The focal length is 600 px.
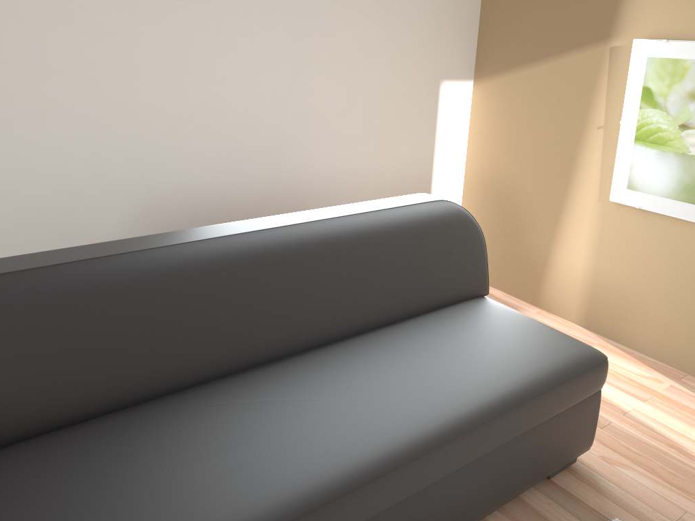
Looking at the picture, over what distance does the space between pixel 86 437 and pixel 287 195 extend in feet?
5.69

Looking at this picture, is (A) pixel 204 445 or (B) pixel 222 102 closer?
(A) pixel 204 445

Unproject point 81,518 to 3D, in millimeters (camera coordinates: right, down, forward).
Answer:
(-566, 545, 1356)

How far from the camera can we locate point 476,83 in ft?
12.0

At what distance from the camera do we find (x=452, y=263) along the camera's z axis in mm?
2471

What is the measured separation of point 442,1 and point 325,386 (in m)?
2.44

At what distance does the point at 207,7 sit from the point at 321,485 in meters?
2.01

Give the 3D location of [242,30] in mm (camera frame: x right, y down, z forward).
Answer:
(-486, -1055, 2657)

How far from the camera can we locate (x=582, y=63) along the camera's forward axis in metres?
3.07

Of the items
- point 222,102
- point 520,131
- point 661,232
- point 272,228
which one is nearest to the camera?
point 272,228

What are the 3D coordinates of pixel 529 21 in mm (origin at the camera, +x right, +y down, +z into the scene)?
(1032, -1349, 3267)

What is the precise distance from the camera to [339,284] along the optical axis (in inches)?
84.5

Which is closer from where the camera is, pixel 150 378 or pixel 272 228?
pixel 150 378

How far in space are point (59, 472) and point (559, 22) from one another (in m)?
3.03

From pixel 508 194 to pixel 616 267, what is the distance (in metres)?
0.77

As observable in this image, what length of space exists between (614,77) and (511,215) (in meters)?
1.02

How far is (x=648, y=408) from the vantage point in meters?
2.71

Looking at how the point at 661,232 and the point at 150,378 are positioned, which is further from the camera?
the point at 661,232

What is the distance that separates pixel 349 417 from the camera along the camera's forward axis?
5.69ft

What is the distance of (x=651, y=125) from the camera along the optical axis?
9.29 feet

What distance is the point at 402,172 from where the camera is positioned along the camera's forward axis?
3546 millimetres

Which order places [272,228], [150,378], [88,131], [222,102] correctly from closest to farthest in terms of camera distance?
[150,378], [272,228], [88,131], [222,102]

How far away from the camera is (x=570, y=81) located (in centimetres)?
315
